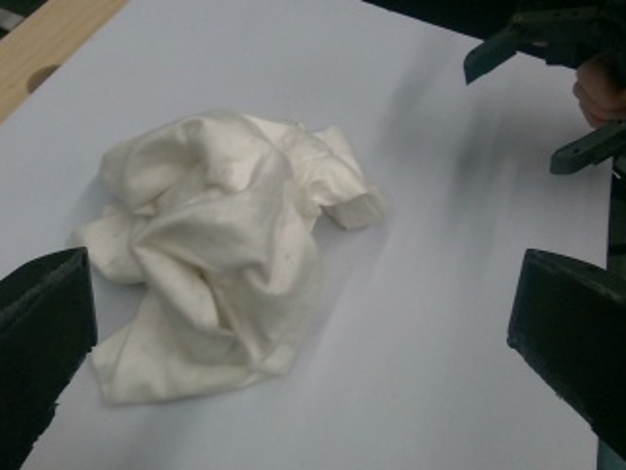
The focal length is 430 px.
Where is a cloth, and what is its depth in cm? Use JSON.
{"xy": [231, 255], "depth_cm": 21.5}
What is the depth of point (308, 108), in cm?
39.6
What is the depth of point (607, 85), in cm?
27.7
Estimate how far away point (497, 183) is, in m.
0.37
